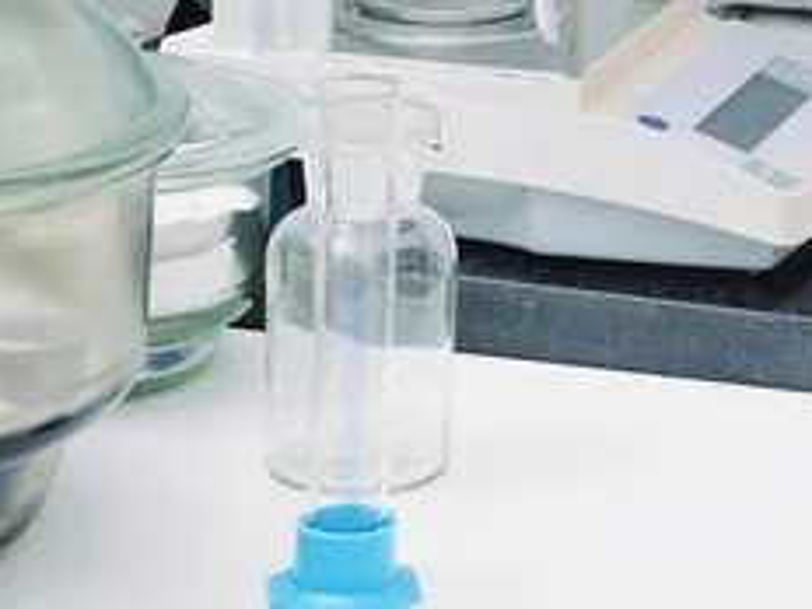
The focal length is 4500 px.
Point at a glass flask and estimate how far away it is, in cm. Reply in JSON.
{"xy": [362, 302], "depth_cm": 183.7}
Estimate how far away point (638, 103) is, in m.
2.004
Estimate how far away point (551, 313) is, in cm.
195.9
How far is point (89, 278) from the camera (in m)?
1.723
